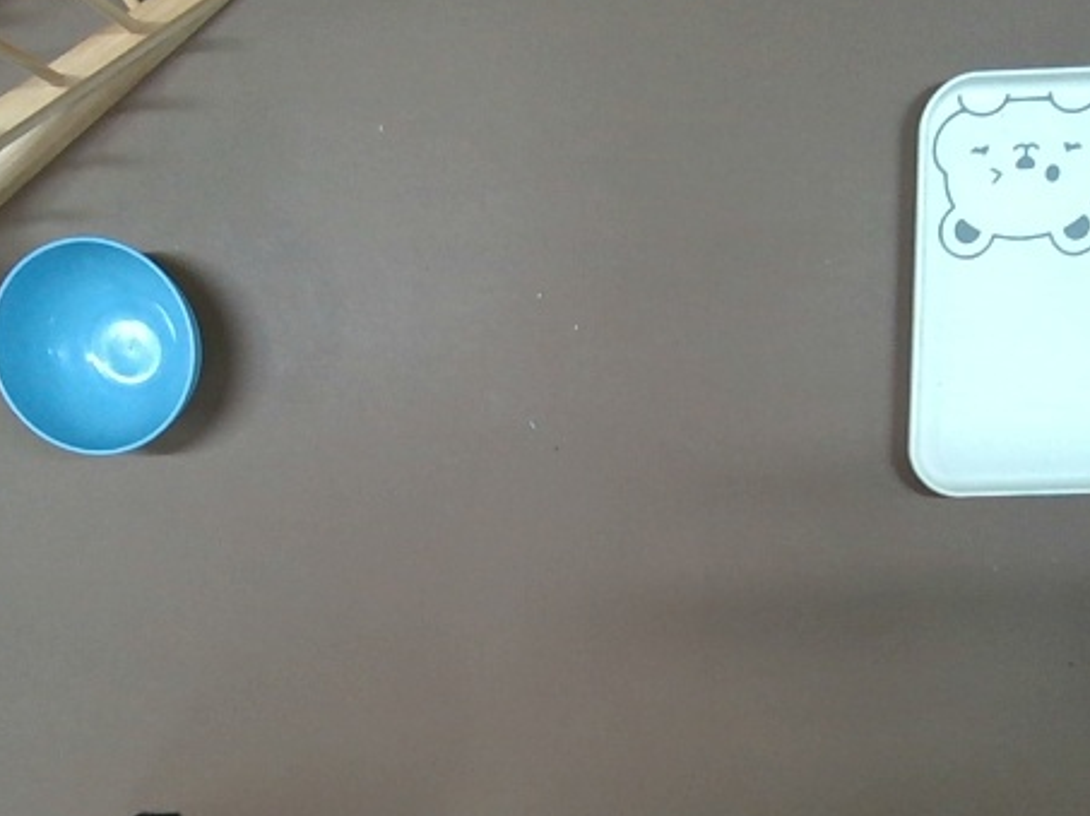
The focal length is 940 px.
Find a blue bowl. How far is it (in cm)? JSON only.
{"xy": [92, 328], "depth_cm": 61.7}
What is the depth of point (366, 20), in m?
0.596
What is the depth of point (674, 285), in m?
0.613
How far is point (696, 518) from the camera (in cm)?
63.6
